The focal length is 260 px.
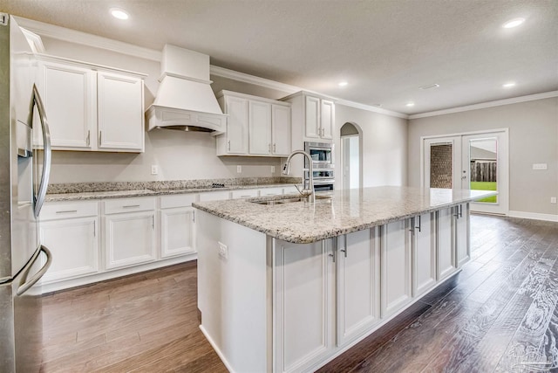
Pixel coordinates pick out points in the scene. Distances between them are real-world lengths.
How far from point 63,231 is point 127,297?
0.88m

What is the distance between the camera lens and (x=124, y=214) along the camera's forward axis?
2770 mm

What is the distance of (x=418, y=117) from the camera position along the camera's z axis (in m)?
7.32

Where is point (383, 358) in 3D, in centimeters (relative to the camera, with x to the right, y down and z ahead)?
(62, 102, 156)

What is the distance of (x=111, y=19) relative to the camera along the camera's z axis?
2703 millimetres

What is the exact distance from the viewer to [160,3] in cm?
245

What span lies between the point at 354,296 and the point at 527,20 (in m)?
3.48

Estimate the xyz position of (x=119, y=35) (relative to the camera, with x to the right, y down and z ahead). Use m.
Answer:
(-1.84, -1.74, 3.02)

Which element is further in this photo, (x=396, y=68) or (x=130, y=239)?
(x=396, y=68)

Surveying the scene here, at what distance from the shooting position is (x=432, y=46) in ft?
11.0

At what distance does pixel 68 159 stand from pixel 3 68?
2.45m

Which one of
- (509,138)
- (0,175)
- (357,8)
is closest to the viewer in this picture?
(0,175)

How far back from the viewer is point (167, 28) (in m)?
2.87

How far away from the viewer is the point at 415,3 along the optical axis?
97.0 inches

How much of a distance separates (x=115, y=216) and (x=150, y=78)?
1872mm

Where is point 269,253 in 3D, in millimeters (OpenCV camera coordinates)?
(-42, 308, 1197)

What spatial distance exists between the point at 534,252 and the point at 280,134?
12.7 ft

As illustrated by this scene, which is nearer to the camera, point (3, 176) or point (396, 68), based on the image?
point (3, 176)

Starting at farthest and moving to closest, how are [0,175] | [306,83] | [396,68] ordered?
1. [306,83]
2. [396,68]
3. [0,175]

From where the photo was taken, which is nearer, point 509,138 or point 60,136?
point 60,136

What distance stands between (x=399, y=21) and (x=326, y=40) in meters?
0.81

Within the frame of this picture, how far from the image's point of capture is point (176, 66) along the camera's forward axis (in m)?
3.31

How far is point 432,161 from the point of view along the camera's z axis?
7.16 metres
